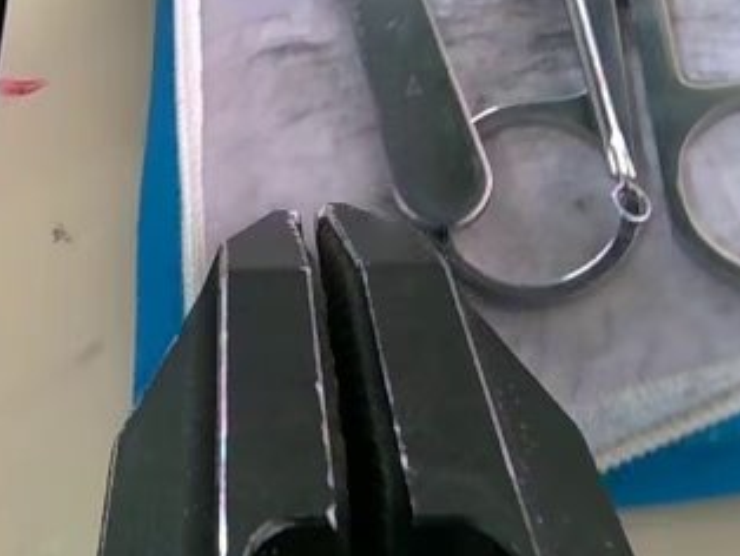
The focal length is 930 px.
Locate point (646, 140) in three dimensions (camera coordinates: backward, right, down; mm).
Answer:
(-108, 30, -16)

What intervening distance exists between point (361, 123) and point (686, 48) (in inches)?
1.53

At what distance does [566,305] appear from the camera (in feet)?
0.330

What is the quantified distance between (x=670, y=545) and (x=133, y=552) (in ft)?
0.174

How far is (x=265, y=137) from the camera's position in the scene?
114 mm

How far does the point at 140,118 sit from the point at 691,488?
0.082 meters

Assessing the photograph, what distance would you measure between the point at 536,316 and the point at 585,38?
0.122 feet

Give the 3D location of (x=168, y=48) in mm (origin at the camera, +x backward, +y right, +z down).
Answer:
(-128, -29, -33)

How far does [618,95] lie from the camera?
0.364 feet

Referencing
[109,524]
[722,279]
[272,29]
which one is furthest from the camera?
[272,29]

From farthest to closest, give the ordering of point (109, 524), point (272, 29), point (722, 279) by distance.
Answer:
1. point (272, 29)
2. point (722, 279)
3. point (109, 524)

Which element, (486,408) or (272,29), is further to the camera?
(272,29)

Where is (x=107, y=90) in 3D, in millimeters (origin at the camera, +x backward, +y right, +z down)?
(-133, -39, -28)

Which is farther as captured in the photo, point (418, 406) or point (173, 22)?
point (173, 22)

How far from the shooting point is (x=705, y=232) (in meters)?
0.101

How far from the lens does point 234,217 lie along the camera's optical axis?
11.2cm

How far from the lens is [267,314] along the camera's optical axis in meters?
0.072

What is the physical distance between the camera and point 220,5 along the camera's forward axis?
0.420ft

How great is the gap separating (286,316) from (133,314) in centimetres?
4.8

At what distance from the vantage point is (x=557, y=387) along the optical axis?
97 millimetres

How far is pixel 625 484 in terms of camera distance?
9.3 centimetres

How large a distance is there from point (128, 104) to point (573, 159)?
6.2cm

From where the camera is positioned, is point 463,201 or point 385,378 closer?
point 385,378
